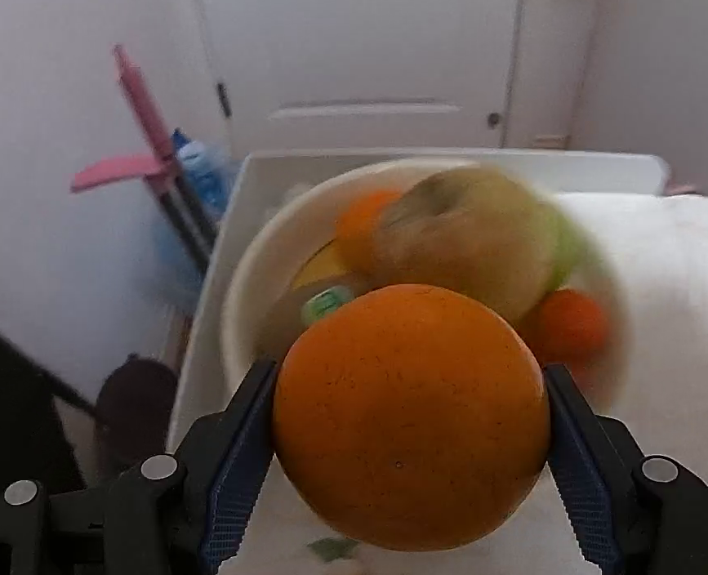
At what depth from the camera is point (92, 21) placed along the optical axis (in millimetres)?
719

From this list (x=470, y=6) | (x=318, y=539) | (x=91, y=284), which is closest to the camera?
(x=318, y=539)

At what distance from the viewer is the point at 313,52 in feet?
3.682

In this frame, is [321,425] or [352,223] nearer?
[321,425]

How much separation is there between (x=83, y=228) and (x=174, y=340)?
1.239 feet

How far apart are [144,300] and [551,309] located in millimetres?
960

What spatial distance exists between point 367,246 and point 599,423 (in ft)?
0.538

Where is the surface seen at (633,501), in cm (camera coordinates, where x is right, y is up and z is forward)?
(4.4, -3.6, 6.7)

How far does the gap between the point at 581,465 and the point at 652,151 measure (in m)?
0.915

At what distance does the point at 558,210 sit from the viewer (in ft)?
0.798

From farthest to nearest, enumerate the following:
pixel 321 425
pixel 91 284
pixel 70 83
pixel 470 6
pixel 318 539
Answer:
pixel 470 6 → pixel 91 284 → pixel 70 83 → pixel 318 539 → pixel 321 425

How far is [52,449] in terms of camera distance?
17.80 inches

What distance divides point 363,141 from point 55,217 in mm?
874

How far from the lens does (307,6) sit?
3.347 ft

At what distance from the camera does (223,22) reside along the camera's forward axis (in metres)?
1.055

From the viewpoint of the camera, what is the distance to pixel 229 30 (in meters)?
1.073

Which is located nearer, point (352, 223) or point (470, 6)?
point (352, 223)

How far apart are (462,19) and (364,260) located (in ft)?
3.310

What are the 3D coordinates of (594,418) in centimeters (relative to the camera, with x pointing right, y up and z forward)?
(4.6, -2.6, 8.7)

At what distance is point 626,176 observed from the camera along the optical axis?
28.2 cm

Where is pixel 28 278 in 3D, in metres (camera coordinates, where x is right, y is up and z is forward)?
(-0.496, 0.001, 0.647)

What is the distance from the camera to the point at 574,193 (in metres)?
0.297

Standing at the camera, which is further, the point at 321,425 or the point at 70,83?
the point at 70,83
